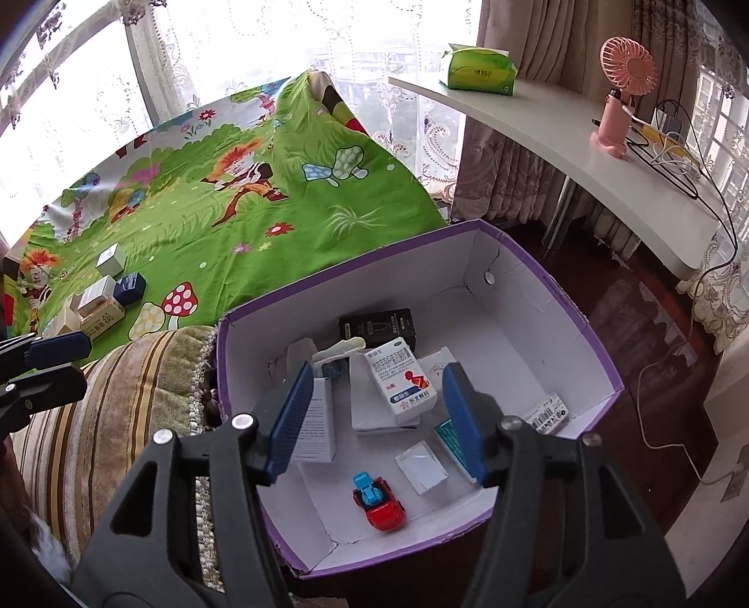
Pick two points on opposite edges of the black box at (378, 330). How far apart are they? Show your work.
Physical size ≈ 8.2 cm
Opposite edges: (339, 330), (414, 330)
Size in pixels = 414 - 339 = 75 px
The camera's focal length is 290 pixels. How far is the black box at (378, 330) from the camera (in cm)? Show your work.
Distance = focal length * physical size / size in pixels = 290 * 8.2 / 75 = 31.7 cm
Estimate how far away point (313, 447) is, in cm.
23.7
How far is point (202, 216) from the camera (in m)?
0.379
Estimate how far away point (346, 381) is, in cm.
31.0
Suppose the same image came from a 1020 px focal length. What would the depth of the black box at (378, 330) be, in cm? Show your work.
Distance = focal length * physical size / size in pixels = 1020 * 8.2 / 75 = 111.5 cm
